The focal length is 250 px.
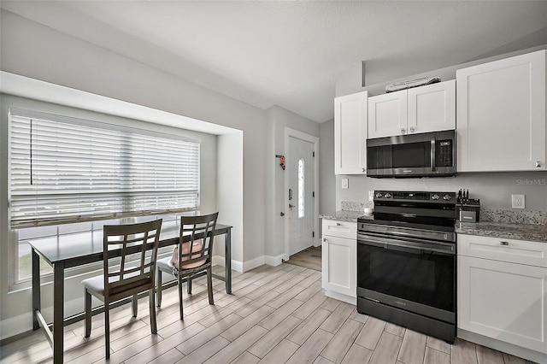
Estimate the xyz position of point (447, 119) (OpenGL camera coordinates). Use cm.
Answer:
(166, 60, -238)

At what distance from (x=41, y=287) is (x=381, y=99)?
12.7 feet

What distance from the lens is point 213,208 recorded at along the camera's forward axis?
4.09 meters

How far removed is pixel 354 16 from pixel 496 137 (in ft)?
5.37

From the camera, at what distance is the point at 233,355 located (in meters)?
1.95

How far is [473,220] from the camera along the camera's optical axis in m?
2.35

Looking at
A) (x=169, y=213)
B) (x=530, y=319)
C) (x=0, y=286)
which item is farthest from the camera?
(x=169, y=213)

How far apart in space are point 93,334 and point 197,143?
255 cm

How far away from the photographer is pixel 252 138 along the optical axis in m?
3.86

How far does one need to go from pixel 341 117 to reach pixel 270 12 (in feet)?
4.60

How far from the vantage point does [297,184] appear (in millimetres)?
4570

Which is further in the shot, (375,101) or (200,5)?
(375,101)

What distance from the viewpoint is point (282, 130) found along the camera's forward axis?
416 centimetres

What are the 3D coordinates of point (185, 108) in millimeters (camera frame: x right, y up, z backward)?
(-1026, 866, -2924)

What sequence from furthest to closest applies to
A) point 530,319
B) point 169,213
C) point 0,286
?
1. point 169,213
2. point 0,286
3. point 530,319

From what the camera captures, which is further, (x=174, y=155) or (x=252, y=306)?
(x=174, y=155)

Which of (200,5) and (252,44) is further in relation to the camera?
(252,44)

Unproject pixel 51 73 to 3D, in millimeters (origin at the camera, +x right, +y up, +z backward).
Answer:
(-1730, 850, -1947)

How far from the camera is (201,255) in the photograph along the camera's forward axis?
2.72 m

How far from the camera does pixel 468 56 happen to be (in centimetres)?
282

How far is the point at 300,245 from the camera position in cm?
469

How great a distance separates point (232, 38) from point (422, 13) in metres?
1.73

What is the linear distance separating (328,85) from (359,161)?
1354mm
